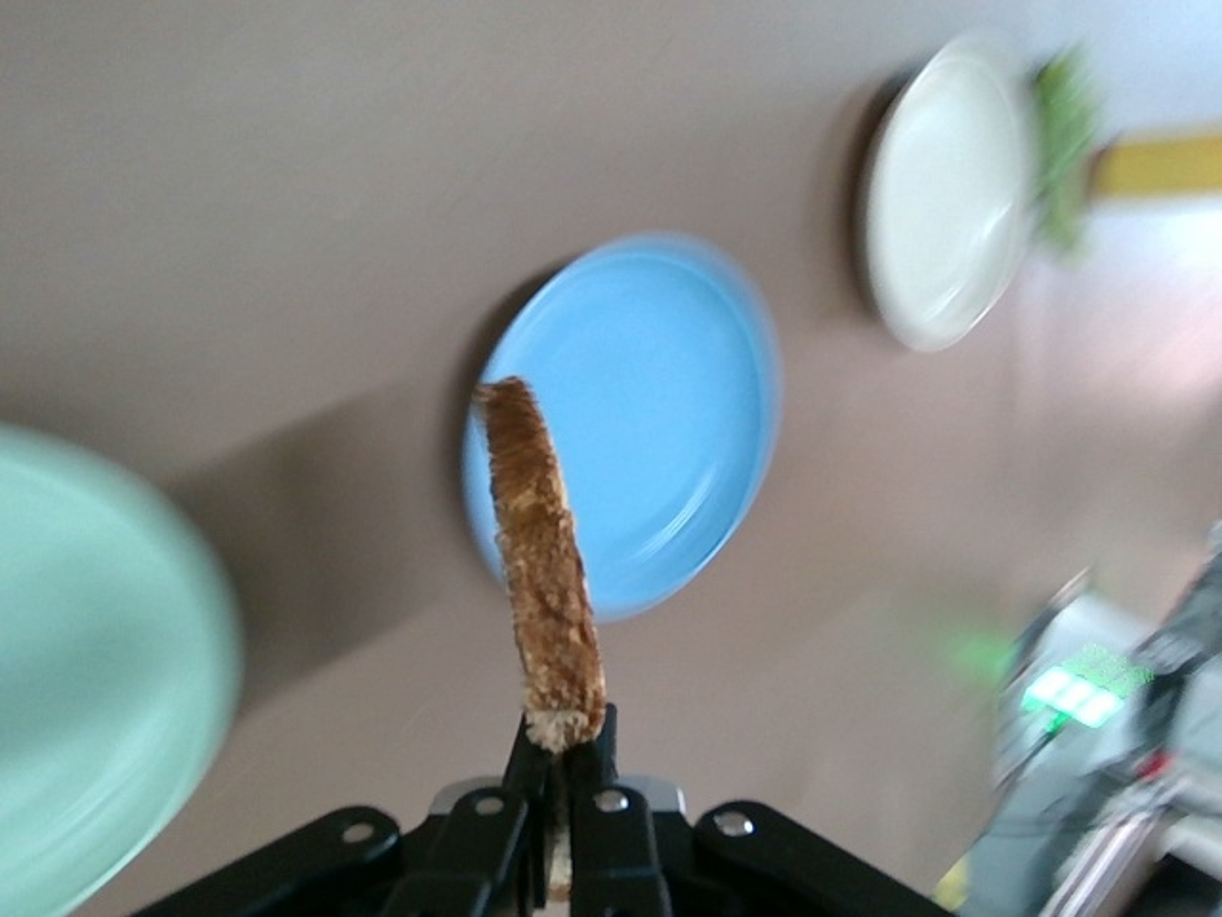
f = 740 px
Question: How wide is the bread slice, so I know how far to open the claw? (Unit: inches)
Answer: Around 0.6 in

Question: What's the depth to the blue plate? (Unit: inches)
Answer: Around 16.7 in

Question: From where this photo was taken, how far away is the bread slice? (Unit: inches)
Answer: Around 5.6 in

